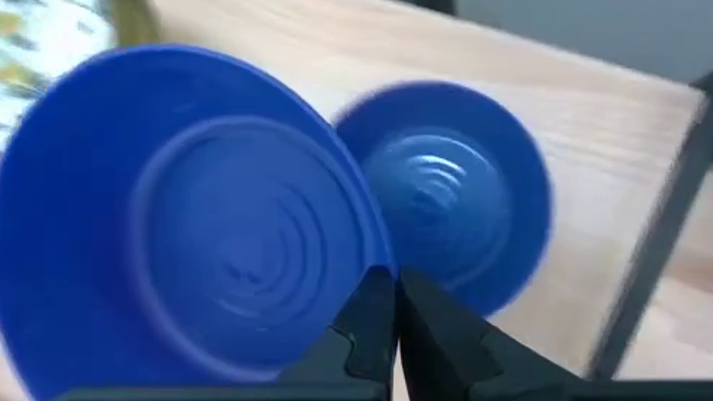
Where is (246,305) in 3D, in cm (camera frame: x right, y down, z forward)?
(-3.6, 3.4, 15.2)

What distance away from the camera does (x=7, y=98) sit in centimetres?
27.6

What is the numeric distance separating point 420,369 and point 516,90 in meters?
0.222

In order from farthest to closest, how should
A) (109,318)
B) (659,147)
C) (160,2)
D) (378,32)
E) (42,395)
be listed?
(160,2), (378,32), (659,147), (109,318), (42,395)

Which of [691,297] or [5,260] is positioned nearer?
[5,260]

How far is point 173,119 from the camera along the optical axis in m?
0.140

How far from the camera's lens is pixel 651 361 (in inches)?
14.53

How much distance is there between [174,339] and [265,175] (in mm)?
65

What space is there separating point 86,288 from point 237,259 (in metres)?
0.049

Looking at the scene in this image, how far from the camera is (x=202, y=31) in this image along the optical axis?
320 millimetres

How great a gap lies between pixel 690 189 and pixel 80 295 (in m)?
0.255

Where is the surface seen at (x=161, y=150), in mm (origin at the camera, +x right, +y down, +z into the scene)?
(-61, -16, 147)

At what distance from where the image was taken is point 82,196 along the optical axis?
0.473 feet

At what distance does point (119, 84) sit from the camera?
0.127 meters

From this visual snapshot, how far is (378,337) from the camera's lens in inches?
2.79

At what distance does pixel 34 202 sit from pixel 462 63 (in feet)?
0.736

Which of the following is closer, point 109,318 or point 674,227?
point 109,318

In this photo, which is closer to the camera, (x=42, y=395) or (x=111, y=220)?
(x=42, y=395)

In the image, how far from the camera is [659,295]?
370mm

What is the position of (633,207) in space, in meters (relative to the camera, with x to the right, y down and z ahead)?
(0.148, 0.004, 0.253)

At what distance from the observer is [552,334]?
256mm

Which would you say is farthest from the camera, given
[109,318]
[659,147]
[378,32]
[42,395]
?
[378,32]

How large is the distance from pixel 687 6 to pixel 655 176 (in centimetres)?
105.3
